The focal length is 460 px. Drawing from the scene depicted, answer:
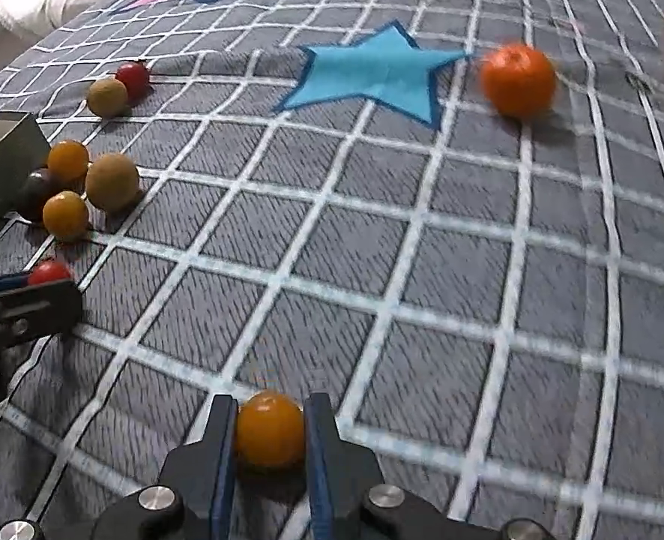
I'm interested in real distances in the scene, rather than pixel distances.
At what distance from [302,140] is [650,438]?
183 millimetres

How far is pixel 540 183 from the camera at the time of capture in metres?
0.177

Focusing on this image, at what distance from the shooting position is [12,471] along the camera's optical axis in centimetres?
11.9

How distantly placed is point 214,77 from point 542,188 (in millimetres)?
196

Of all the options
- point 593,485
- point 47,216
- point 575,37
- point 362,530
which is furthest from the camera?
point 575,37

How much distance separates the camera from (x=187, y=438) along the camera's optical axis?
0.126 m

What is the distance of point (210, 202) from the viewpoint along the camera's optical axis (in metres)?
0.189

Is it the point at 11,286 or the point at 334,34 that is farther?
the point at 334,34

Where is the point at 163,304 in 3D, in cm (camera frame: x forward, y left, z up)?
(15.7, 6.0, -1.2)

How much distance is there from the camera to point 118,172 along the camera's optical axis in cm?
18.5

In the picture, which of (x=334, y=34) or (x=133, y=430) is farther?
(x=334, y=34)

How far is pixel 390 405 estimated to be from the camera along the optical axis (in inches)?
5.05

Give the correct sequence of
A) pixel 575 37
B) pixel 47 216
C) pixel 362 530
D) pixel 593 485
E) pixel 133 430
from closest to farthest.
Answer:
pixel 362 530, pixel 593 485, pixel 133 430, pixel 47 216, pixel 575 37

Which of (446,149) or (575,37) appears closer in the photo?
(446,149)

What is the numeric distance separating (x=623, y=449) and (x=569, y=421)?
0.068 ft

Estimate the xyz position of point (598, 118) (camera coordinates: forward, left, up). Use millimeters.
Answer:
(204, -142, 80)

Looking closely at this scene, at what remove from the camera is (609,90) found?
22.0cm

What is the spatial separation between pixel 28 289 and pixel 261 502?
103 millimetres

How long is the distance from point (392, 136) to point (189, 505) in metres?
0.176

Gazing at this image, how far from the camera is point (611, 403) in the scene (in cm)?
11.9

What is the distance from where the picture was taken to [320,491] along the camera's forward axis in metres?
0.080

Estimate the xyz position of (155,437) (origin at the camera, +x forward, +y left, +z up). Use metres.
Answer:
(0.127, 0.053, -0.051)

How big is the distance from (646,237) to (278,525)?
17.0 centimetres
